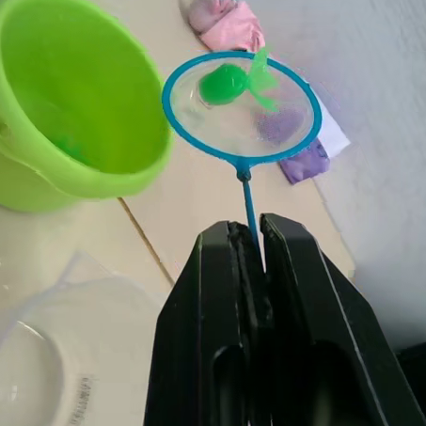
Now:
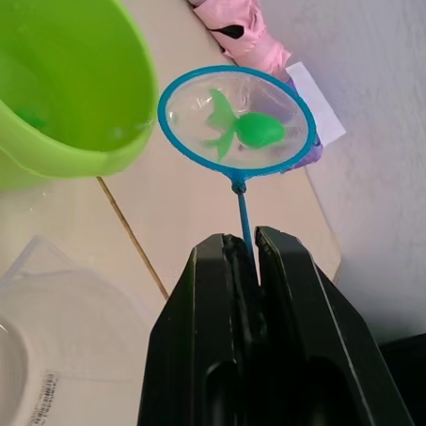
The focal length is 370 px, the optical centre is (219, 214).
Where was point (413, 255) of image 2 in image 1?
[425, 260]
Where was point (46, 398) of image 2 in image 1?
[81, 401]
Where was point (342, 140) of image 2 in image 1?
[348, 151]
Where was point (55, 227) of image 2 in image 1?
[83, 244]
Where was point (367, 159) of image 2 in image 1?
[373, 168]
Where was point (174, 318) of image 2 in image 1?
on the gripper
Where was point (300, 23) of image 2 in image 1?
[301, 43]
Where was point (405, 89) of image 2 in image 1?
[407, 100]
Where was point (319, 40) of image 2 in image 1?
[320, 57]
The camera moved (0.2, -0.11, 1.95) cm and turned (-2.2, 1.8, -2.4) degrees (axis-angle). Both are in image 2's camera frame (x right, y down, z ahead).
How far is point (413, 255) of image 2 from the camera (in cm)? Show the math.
Match in image 1: (425, 260)
Lens distortion: small
Corrected for the turn = (425, 260) rotated by (2.2, -1.8, 2.4) degrees = (407, 253)
Parallax in x = 407 - 413 = -6 px, too small to triangulate
Estimated depth ~ 61.1 cm
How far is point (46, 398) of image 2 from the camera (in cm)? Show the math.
Match in image 1: (81, 401)
Lens distortion: small
Corrected for the turn = (81, 401) rotated by (2.2, -1.8, 2.4) degrees = (63, 380)
Parallax in y = 380 - 398 = -18 px
Pixels from centre = 380 - 214 = 166 px
Depth = (focal length * move down - pixels from centre * move ahead) / parallax = (370 * (-0.11) - 166 * 1.95) / (-18) = (-40.7 - 323.7) / (-18) = -364.4 / (-18) = 20.2 cm
